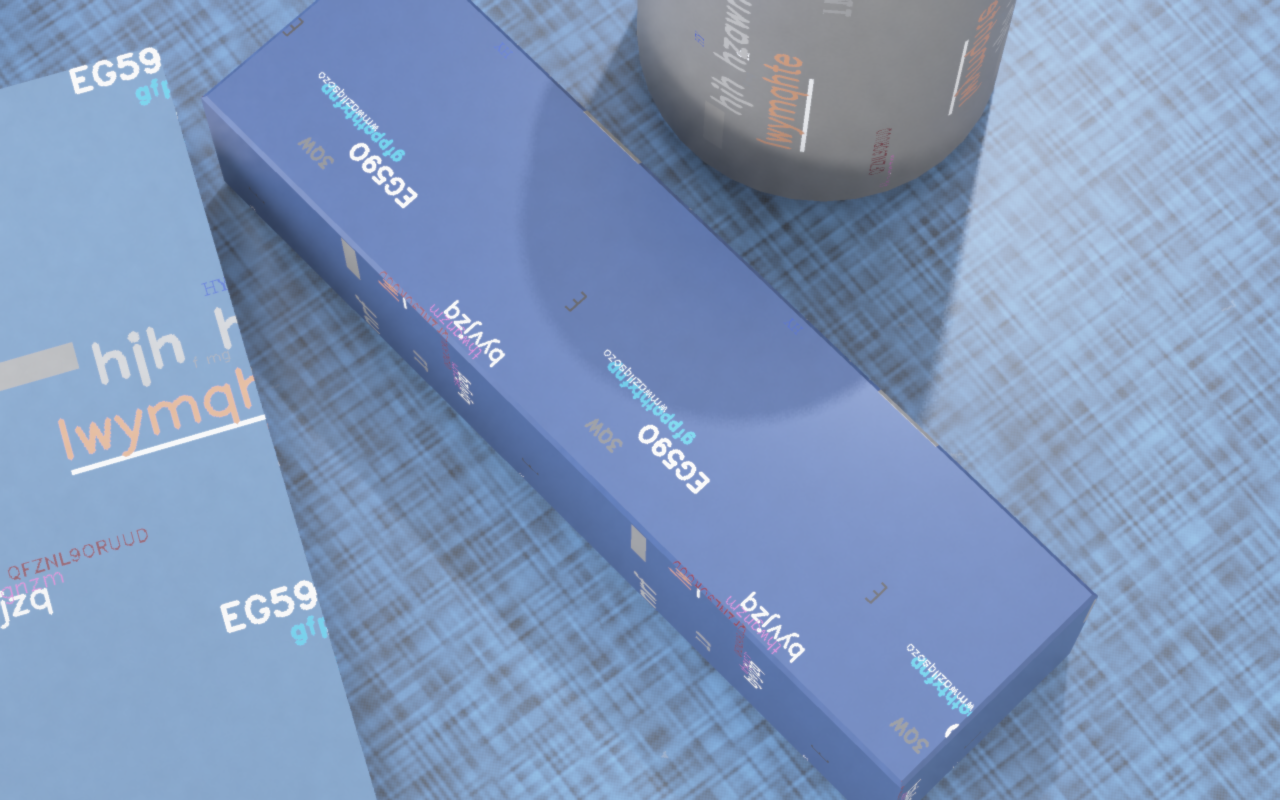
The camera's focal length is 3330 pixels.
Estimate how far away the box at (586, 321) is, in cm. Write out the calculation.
Actual size ≈ 17.4 cm
Endpoints: (284, 27), (998, 722)
Size in pixels = √((998 − 284)² + (722 − 27)²) = 996 px
Depth = focal length × actual size / size in pixels = 3330 × 17.4 / 996 = 58.2 cm
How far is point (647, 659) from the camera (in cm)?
59.1
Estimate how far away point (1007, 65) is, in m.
0.63
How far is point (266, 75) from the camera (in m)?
0.58
